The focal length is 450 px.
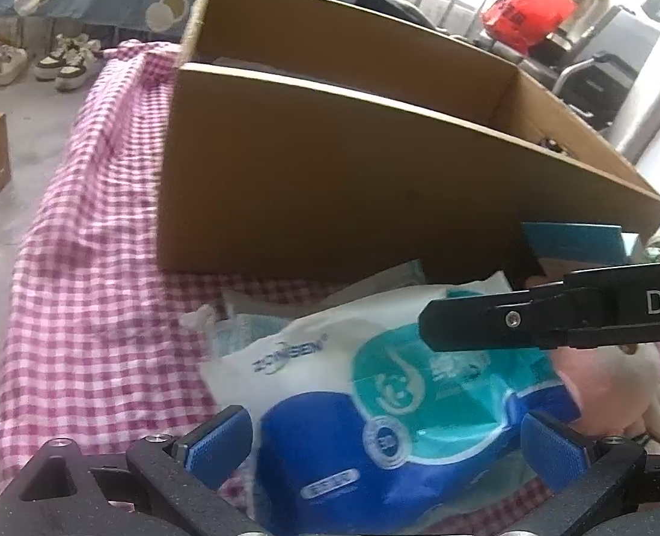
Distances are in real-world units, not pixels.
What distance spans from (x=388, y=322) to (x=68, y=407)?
0.141 metres

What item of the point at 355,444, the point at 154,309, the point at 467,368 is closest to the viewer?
the point at 355,444

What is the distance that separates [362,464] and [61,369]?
14.1 centimetres

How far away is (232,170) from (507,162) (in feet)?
0.473

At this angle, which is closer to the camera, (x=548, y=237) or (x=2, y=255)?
(x=548, y=237)

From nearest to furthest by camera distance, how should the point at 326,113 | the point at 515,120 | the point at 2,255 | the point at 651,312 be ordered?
the point at 651,312 < the point at 326,113 < the point at 515,120 < the point at 2,255

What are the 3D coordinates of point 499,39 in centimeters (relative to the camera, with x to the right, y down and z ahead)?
(54.8, -79.6, 132.0)

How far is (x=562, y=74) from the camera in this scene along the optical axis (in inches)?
43.95

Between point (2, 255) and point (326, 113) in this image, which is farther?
point (2, 255)

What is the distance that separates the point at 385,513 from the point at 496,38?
1.578 metres

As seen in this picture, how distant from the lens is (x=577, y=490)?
0.066 m

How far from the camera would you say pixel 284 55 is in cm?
42.7

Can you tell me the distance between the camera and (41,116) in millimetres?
1148

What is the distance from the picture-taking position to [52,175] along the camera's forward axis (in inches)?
38.52

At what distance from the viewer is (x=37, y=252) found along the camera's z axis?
210 mm

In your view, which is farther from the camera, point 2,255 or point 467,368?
point 2,255

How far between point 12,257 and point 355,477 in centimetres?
92.6

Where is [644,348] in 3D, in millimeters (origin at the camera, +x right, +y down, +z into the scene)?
(177, 43, 208)

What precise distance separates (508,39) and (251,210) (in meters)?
1.455

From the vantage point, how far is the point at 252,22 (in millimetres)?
394

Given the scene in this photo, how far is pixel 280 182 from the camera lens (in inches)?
8.39

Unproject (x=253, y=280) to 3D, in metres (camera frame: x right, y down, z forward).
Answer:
(-0.043, 0.007, 0.253)

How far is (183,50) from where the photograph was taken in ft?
0.599
